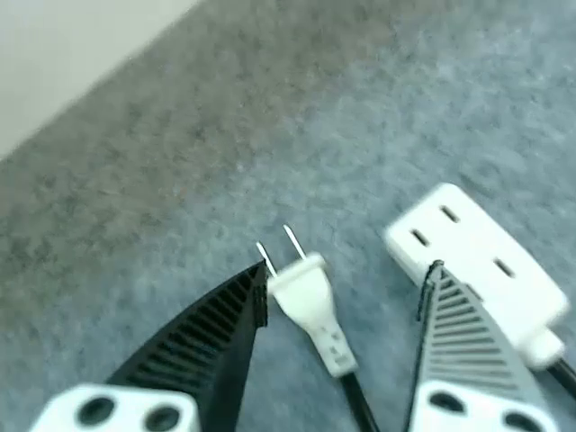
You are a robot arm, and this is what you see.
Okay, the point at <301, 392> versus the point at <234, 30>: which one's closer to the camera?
I'd say the point at <301, 392>.
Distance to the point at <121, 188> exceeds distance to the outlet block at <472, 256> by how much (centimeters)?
Around 7.0 cm deeper.
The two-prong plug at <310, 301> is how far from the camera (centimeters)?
The two-prong plug at <310, 301> sits about 14.5 cm away.
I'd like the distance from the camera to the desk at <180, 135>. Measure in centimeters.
Estimated at 19.5 cm.
